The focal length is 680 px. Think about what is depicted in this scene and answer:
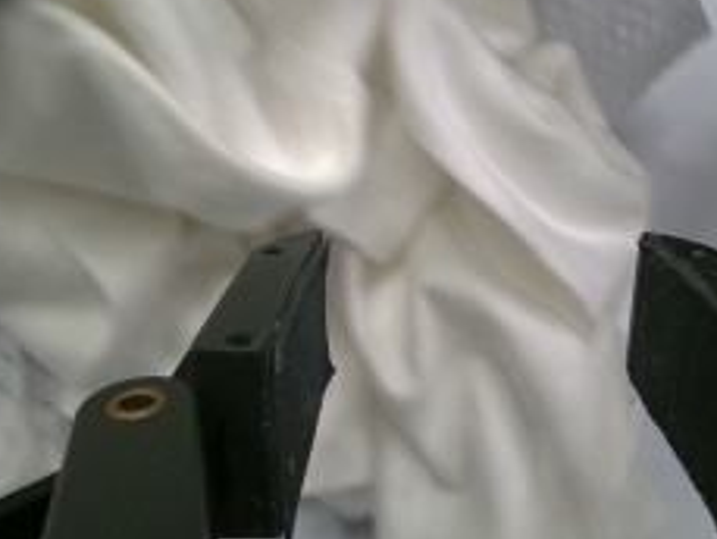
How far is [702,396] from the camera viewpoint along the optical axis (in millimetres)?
75

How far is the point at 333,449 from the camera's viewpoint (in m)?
0.151

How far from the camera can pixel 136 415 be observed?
0.064 meters

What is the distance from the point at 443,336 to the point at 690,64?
8.66 inches

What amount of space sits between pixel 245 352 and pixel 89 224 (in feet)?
0.184

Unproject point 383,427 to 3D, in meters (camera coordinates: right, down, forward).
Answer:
(0.006, 0.034, 0.148)

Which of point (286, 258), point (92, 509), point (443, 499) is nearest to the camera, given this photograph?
point (92, 509)

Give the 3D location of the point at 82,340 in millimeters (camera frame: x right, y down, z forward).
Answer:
(-46, 12, 117)

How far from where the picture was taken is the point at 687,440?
0.078 m

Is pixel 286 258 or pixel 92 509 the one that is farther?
pixel 286 258

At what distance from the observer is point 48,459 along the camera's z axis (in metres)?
0.151

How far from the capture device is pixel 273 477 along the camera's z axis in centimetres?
7.3

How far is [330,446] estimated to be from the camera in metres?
0.151

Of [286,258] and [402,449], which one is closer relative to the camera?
[286,258]

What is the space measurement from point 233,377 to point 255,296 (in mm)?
13

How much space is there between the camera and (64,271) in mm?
113

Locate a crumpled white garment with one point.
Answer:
(377,214)
